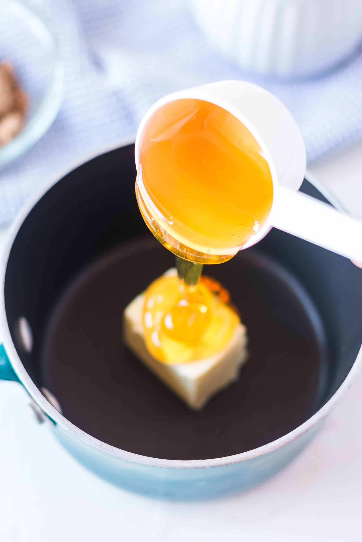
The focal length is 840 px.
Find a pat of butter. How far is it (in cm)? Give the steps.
Pixel: (191, 372)
Edge pixels: (123, 332), (233, 380)
Apparent size = sqrt((233 - 123)**2 + (380 - 332)**2) = 120 px
Actual size ~ 5.3 cm
Distance = focal length * actual size / apparent size = 840 * 5.3 / 120 = 37.1 cm
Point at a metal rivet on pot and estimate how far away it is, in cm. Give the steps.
Pixel: (25, 334)
Edge pixels: (21, 316), (29, 353)
Apparent size = sqrt((29 - 21)**2 + (353 - 316)**2) = 38 px
Actual size ~ 1.6 cm
Distance = focal length * actual size / apparent size = 840 * 1.6 / 38 = 35.4 cm
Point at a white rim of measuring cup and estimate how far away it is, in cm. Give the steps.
Pixel: (240, 117)
Edge pixels: (173, 92), (274, 200)
Apparent size = sqrt((274 - 173)**2 + (200 - 92)**2) = 148 px
Actual size ~ 4.6 cm
Distance = focal length * actual size / apparent size = 840 * 4.6 / 148 = 26.1 cm
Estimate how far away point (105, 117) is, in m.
0.418
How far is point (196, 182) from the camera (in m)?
0.288
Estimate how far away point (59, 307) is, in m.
0.407
